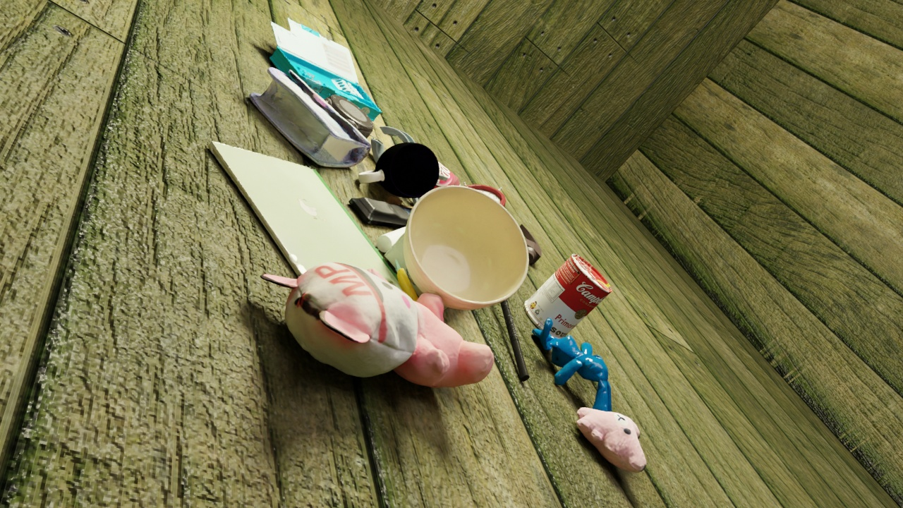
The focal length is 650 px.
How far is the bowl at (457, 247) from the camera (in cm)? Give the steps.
Opposite edges: (402, 249), (527, 250)
Actual size ≈ 14.5 cm
Size in the image = sqrt((527 - 402)^2 + (250 - 249)^2) = 125 px
Depth = focal length * actual size / size in the image = 650 * 14.5 / 125 = 75.4 cm
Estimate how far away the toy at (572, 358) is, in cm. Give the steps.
Opposite edges: (534, 328), (610, 410)
Actual size ≈ 15.9 cm
Size in the image = sqrt((610 - 534)^2 + (410 - 328)^2) = 112 px
Depth = focal length * actual size / size in the image = 650 * 15.9 / 112 = 92.3 cm
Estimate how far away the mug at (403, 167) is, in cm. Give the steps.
Opposite edges: (360, 174), (439, 174)
Actual size ≈ 12.3 cm
Size in the image = 439 - 360 = 79 px
Depth = focal length * actual size / size in the image = 650 * 12.3 / 79 = 101.2 cm
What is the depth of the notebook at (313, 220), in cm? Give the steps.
Opposite edges: (210, 144), (394, 282)
Actual size ≈ 27.0 cm
Size in the image = sqrt((394 - 210)^2 + (282 - 144)^2) = 230 px
Depth = focal length * actual size / size in the image = 650 * 27.0 / 230 = 76.3 cm
